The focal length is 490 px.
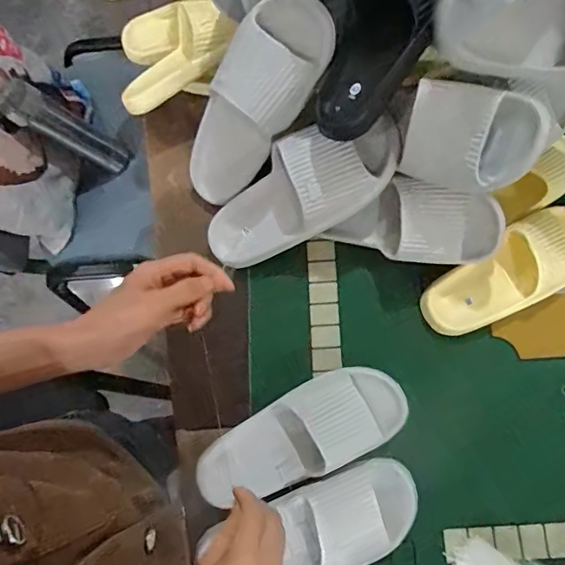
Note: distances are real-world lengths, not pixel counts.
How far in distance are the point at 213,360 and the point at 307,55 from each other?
1.309 feet

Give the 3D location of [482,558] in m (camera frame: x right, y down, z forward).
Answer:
(0.240, 0.330, 0.549)

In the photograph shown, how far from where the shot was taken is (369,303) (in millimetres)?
666

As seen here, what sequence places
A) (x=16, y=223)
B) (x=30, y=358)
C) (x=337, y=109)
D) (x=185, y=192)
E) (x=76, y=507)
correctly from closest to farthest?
(x=76, y=507)
(x=30, y=358)
(x=337, y=109)
(x=185, y=192)
(x=16, y=223)

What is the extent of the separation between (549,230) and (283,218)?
358 millimetres

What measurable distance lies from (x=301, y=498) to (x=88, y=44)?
3.416 ft

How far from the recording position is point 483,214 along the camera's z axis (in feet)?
2.020

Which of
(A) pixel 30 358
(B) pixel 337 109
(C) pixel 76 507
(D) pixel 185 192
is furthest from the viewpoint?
(D) pixel 185 192

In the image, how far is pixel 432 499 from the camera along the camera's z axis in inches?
23.67

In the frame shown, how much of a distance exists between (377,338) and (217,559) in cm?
36.9

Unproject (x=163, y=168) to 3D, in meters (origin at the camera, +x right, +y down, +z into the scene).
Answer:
(-0.175, -0.169, 0.760)

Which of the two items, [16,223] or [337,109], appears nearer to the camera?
[337,109]

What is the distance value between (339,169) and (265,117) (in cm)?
11.6

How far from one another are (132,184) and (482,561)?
905 mm

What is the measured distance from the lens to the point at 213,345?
26.48 inches

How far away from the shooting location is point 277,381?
66.7 centimetres

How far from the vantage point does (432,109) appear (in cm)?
55.3

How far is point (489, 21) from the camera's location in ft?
1.608

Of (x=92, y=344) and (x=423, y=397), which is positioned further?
(x=423, y=397)

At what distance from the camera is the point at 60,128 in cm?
92.8

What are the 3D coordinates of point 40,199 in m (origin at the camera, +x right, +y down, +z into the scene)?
(-0.435, -0.148, 0.932)

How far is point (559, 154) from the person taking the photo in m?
0.656

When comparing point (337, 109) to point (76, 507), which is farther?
point (337, 109)
